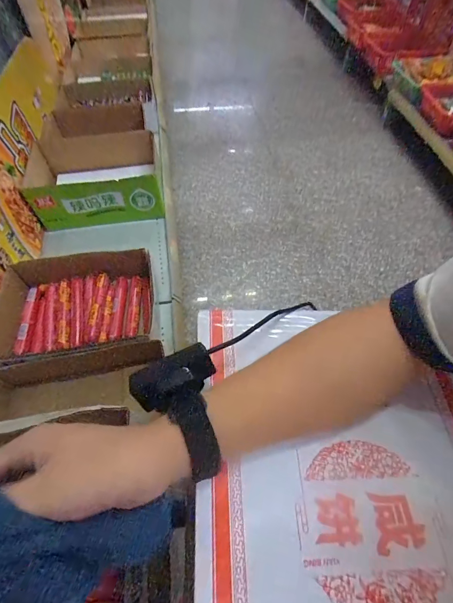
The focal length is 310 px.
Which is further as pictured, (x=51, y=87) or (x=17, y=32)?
(x=51, y=87)

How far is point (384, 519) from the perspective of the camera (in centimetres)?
26.2

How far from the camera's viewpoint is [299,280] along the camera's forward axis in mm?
1046

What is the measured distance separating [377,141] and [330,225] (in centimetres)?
55.6

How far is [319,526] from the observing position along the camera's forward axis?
0.254 meters

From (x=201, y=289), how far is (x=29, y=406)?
0.565 metres

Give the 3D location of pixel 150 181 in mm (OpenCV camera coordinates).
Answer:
(-215, -340, 886)

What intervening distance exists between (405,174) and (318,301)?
29.61 inches

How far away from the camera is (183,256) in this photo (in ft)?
3.605

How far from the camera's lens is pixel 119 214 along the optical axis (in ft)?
3.113

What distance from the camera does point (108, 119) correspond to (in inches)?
48.87

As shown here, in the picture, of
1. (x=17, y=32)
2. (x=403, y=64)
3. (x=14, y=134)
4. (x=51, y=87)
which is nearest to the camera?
(x=14, y=134)

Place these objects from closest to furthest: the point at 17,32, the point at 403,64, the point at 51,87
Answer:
1. the point at 17,32
2. the point at 51,87
3. the point at 403,64

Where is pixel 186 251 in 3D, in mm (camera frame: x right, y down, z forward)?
(-141, -177, 1107)

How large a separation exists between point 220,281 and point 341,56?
1547 mm

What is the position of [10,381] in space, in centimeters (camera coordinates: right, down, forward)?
(-45.1, 16.7, 65.1)

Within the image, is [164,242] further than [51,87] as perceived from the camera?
No

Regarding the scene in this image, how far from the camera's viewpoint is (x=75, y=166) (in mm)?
1039

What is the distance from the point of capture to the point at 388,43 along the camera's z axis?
4.773 feet

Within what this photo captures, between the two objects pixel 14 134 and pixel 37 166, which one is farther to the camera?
pixel 37 166

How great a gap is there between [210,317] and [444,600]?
0.292 m

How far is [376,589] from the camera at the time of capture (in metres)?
0.236

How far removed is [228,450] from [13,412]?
58.1cm
